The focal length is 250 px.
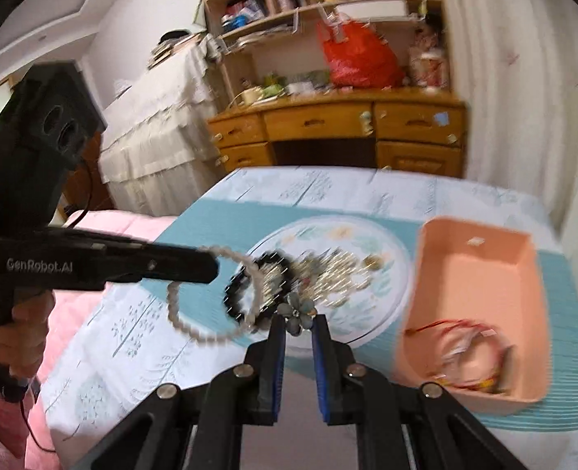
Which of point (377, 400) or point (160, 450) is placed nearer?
point (160, 450)

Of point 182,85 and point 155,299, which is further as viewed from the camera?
point 182,85

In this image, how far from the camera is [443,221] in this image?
0.224 meters

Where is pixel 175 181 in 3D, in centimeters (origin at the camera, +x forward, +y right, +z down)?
(142.0, -70.1, -33.8)

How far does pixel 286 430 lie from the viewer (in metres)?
0.149

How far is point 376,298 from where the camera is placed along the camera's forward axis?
0.228 meters

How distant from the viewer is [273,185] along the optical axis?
1.556ft

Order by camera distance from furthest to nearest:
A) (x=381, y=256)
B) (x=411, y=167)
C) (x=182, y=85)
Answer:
(x=182, y=85) > (x=411, y=167) > (x=381, y=256)

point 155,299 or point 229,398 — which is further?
point 155,299

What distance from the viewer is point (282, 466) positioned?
12.5 cm

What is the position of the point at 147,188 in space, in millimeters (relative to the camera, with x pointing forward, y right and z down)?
(1573, -1009, -346)

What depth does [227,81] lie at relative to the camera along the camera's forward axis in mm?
1218

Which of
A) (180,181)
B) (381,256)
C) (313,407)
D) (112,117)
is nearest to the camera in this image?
(313,407)

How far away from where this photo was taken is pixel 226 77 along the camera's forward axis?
120.1 centimetres

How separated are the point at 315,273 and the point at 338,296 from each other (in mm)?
42

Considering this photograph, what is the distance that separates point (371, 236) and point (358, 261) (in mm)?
48

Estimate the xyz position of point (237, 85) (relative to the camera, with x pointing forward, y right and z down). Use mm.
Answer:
(1261, -305, -875)

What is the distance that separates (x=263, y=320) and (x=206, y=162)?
1284 mm

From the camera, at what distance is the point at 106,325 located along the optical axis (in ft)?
0.925

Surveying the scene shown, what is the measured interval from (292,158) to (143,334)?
1.019m

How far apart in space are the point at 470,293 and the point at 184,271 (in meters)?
0.248

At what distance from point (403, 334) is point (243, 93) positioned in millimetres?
1270

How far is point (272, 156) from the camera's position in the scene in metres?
1.143
